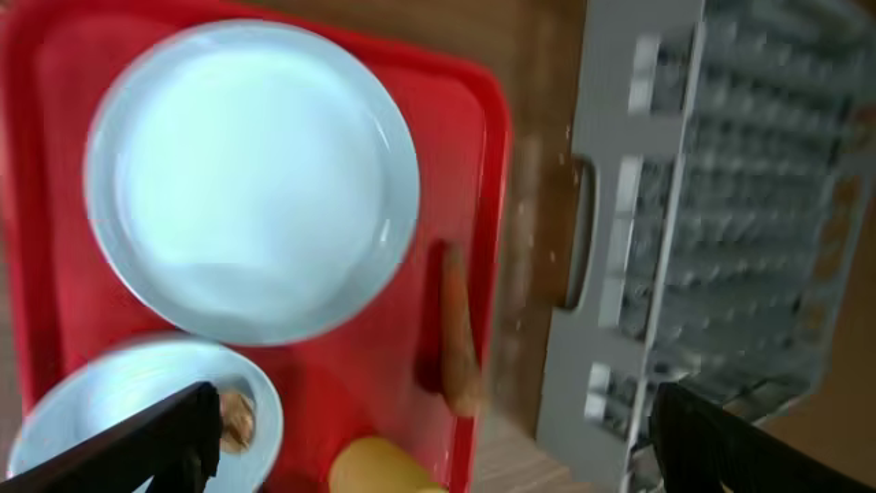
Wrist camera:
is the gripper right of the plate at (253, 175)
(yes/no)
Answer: yes
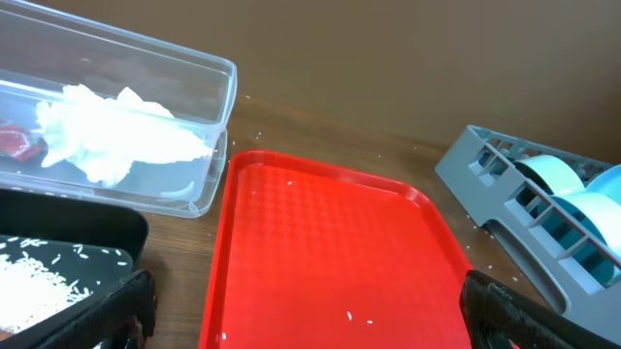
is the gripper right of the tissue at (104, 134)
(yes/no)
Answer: yes
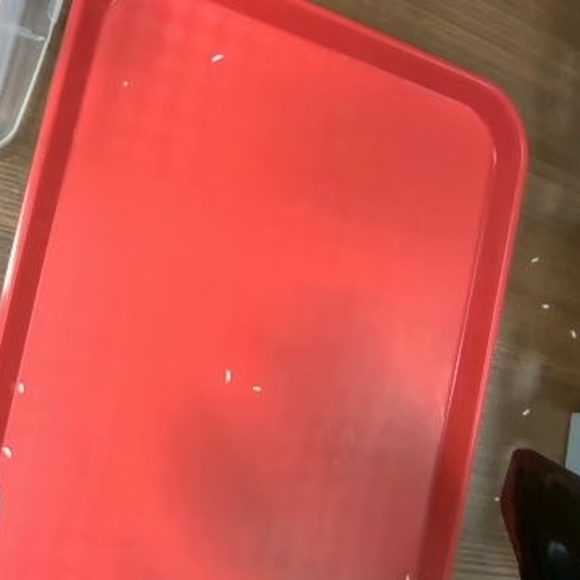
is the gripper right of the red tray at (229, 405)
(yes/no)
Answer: yes
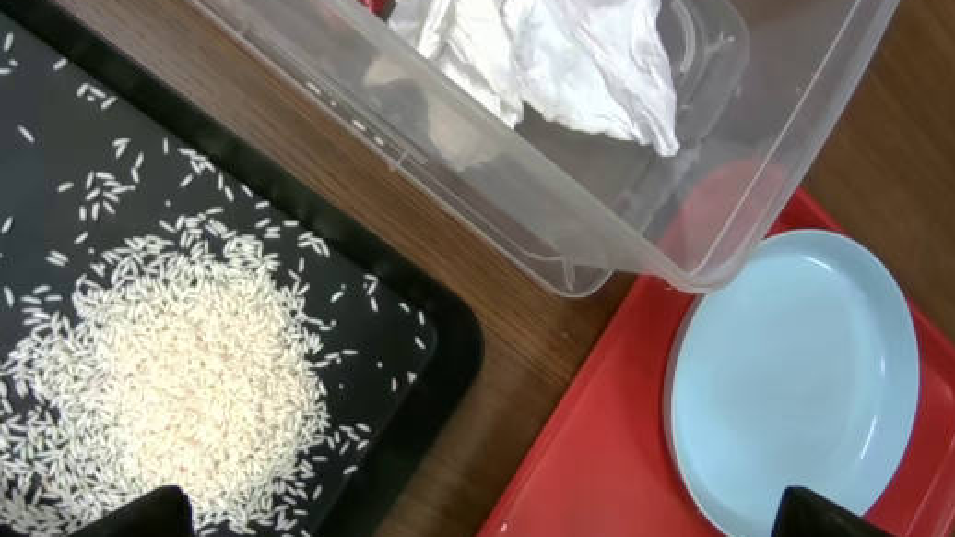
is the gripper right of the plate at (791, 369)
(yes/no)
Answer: no
